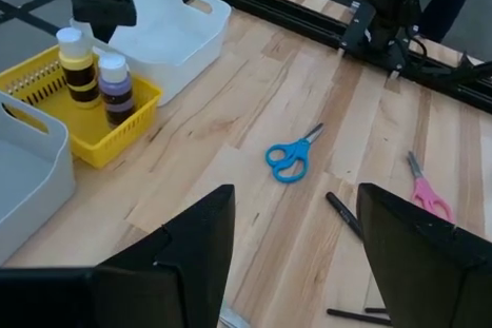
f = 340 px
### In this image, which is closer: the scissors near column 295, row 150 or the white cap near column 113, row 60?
The white cap.

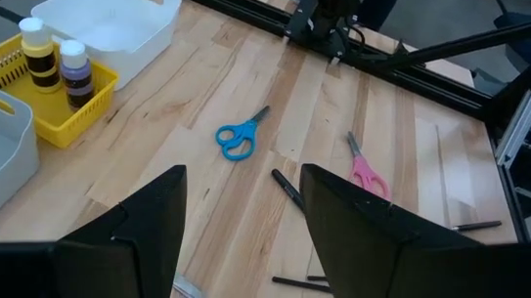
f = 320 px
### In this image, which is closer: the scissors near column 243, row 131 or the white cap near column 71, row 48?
The white cap.

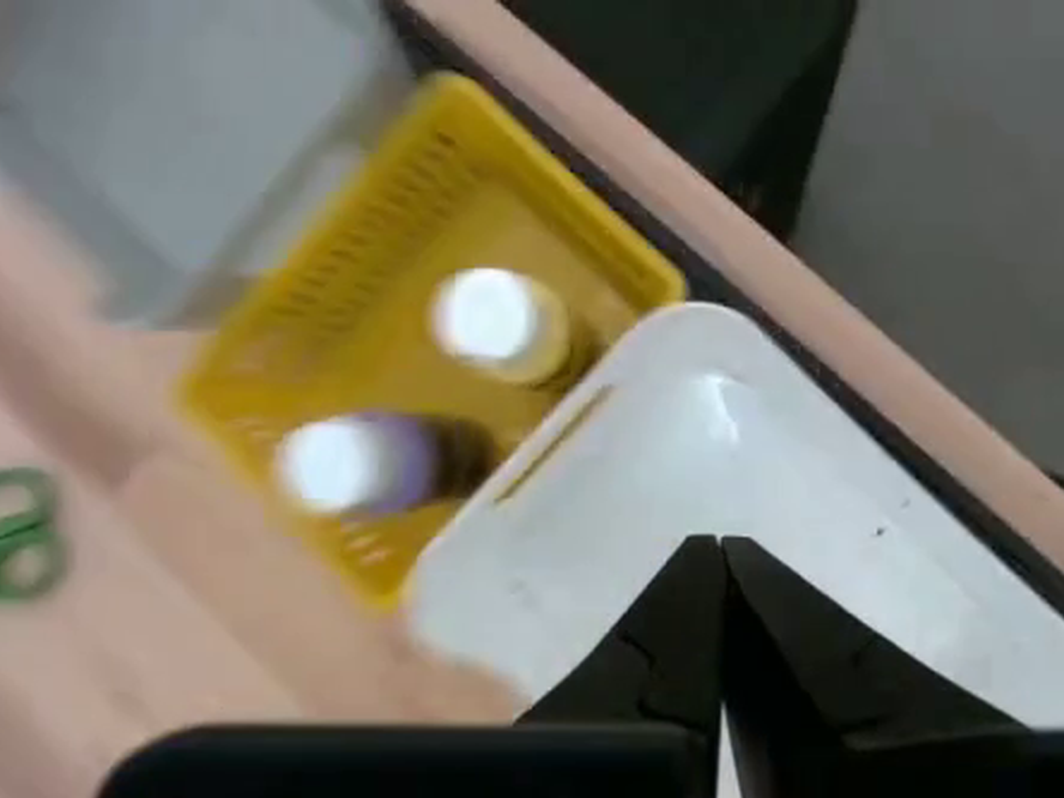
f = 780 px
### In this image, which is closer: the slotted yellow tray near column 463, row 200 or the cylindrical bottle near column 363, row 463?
The cylindrical bottle.

